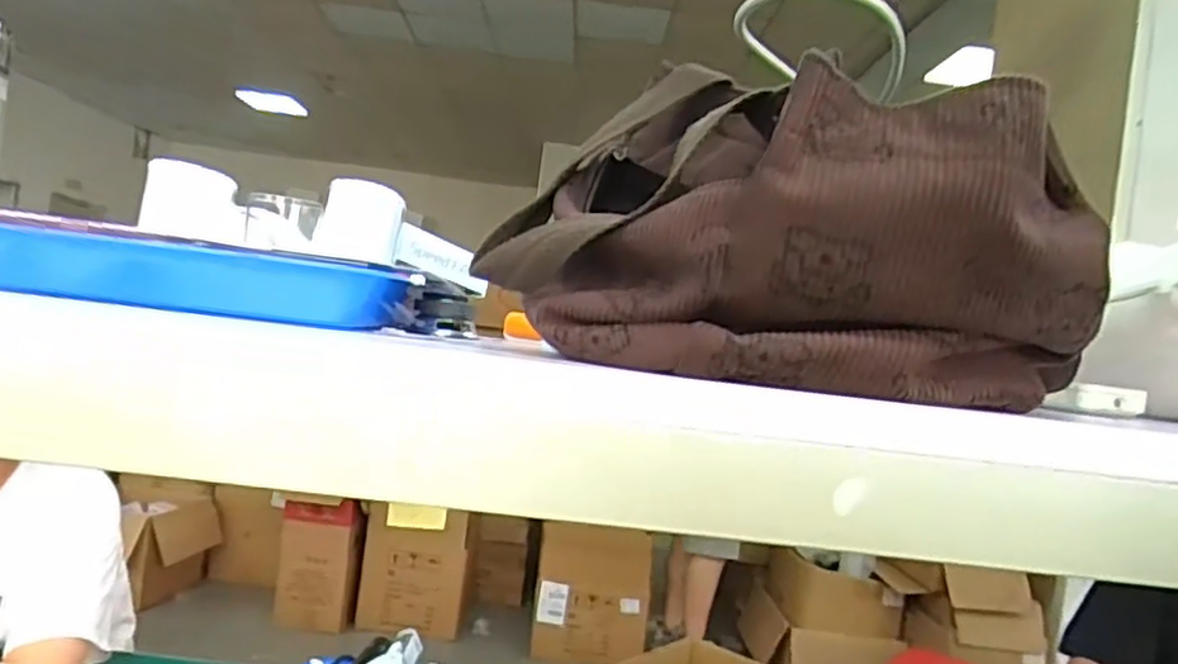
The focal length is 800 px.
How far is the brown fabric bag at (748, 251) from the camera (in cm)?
35.7
